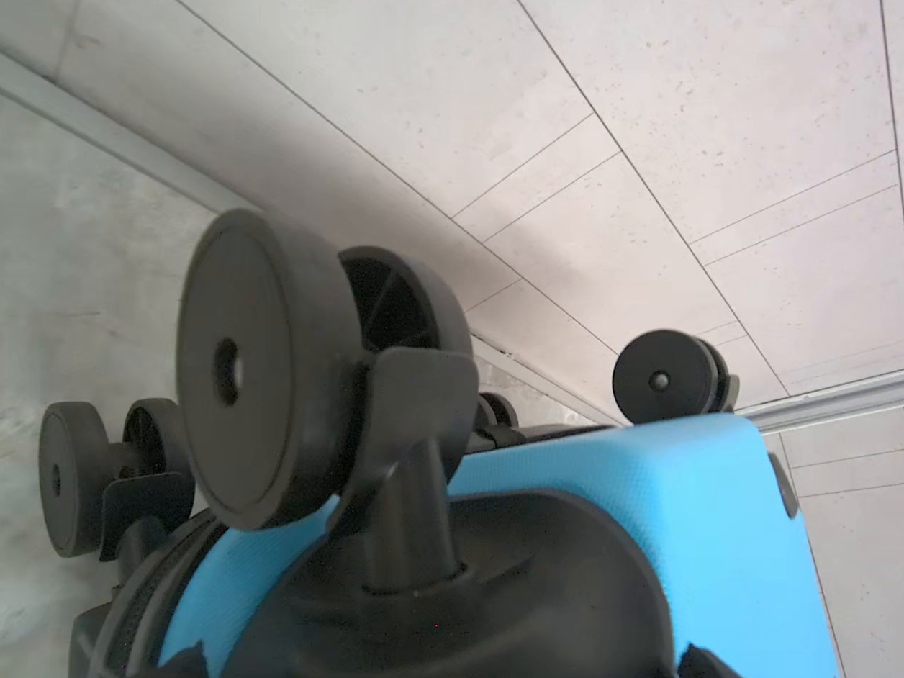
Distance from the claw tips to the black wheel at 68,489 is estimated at 14.5 centimeters.
